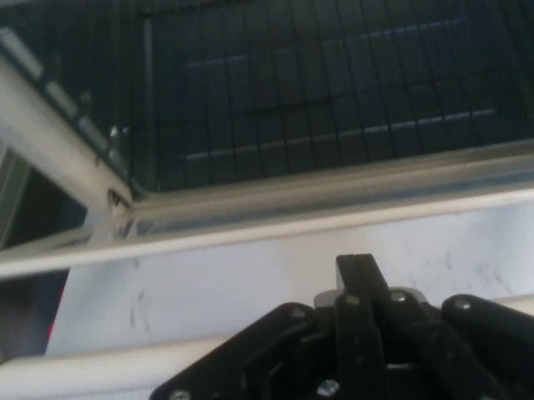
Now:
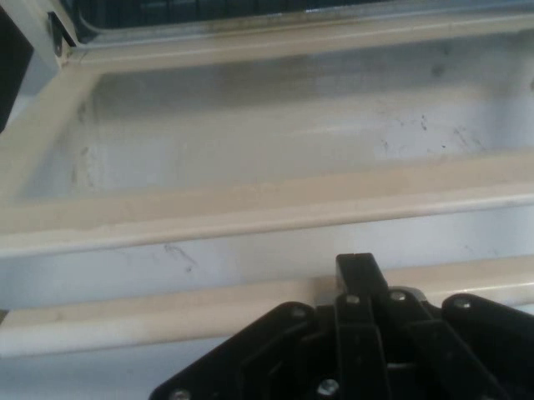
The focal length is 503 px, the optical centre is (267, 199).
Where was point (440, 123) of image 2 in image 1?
[464, 264]
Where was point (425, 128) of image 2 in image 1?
[450, 269]
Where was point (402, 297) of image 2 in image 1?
on the gripper
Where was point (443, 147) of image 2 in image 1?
[468, 288]
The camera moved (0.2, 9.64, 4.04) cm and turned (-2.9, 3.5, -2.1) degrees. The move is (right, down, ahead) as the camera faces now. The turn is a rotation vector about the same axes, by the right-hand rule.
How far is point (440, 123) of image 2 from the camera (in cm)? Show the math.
In image 1: (464, 264)
Lens distortion: small
Without the rotation = (464, 264) rotated by (2.9, -3.5, 2.1) degrees = (426, 244)
Disparity in y = 244 - 123 = 121 px
Pixels from centre = 244 - 199 = 45 px
Depth = (focal length * move down - pixels from centre * move ahead) / disparity = (503 * 9.64 - 45 * 4.04) / 121 = (4848.92 - 181.8) / 121 = 4667.12 / 121 = 38.6 cm
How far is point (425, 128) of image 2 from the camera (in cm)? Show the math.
In image 1: (450, 269)
Lens distortion: small
Without the rotation = (450, 269) rotated by (2.9, -3.5, 2.1) degrees = (413, 248)
Disparity in y = 248 - 128 = 120 px
Pixels from centre = 248 - 199 = 49 px
Depth = (focal length * move down - pixels from centre * move ahead) / disparity = (503 * 9.64 - 49 * 4.04) / 120 = (4848.92 - 197.96) / 120 = 4650.96 / 120 = 38.8 cm
